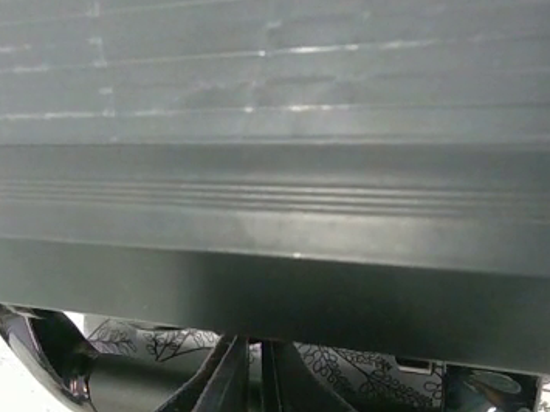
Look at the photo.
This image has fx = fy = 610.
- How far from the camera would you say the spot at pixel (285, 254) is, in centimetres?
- 8.6 centimetres, roughly.
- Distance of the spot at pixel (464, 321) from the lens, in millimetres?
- The depth is 82 millimetres.
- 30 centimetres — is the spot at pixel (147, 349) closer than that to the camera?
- yes
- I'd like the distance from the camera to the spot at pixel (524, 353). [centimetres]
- Around 8.2 centimetres.
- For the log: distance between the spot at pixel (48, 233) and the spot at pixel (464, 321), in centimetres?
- The distance is about 6.7 centimetres.
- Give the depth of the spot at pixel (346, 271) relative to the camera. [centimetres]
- Close to 8.4 centimetres.
